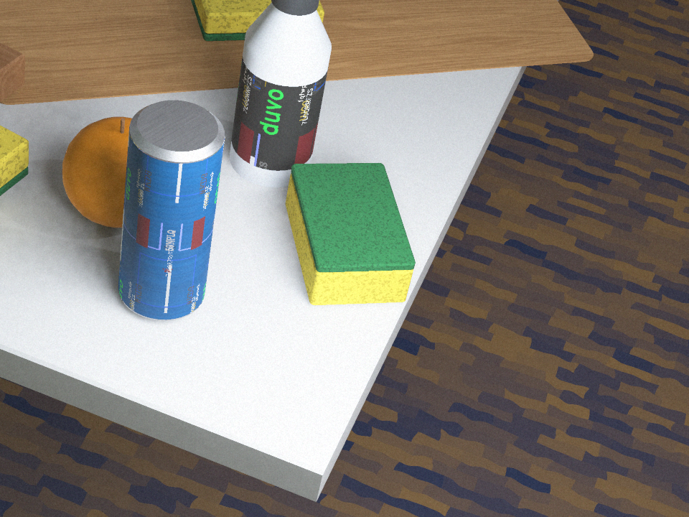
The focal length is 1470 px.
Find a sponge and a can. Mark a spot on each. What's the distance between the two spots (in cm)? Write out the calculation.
Sponge: at (349, 234), depth: about 92.0 cm
Can: at (169, 208), depth: about 82.4 cm
Gap in the image plane: about 10.2 cm
Depth gap = 92.0 - 82.4 = 9.6 cm
Total distance = sqrt(gap in the image plane^2 + depth gap^2) = sqrt(10.2^2 + 9.6^2) = 14.0 cm
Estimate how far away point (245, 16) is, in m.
1.093
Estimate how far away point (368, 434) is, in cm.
172.5
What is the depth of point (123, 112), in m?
1.028
